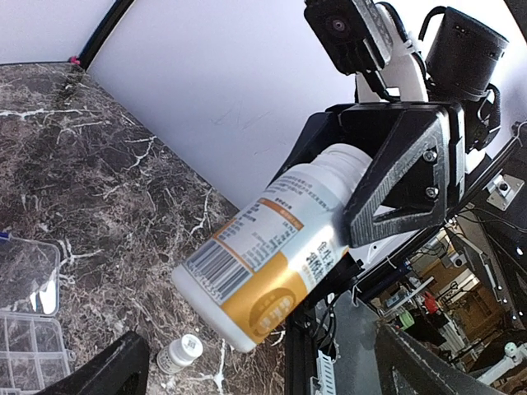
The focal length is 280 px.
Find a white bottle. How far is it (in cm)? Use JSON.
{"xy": [248, 277], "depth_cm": 10.0}
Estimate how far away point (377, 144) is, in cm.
16.2
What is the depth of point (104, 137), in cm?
44.9
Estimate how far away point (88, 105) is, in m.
0.471
